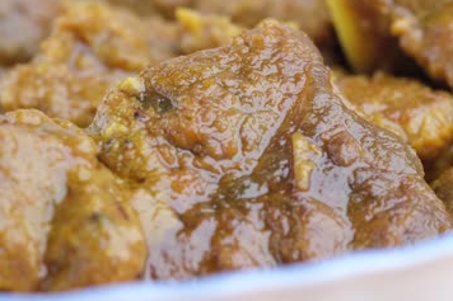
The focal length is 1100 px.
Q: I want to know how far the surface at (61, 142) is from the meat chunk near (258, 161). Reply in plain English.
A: The direct distance between the surface at (61, 142) and the meat chunk near (258, 161) works out to 1.1 inches.
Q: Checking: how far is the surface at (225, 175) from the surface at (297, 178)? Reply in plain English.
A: A straight line from the surface at (225, 175) to the surface at (297, 178) would be 0.4 inches long.
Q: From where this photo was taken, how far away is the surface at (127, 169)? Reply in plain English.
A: The depth at the surface at (127, 169) is 6.4 inches.
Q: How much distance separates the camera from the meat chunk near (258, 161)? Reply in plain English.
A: The meat chunk near (258, 161) sits 6.5 inches from the camera.
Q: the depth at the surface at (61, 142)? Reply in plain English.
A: From the viewpoint of this photo, the surface at (61, 142) is 6.2 inches away.
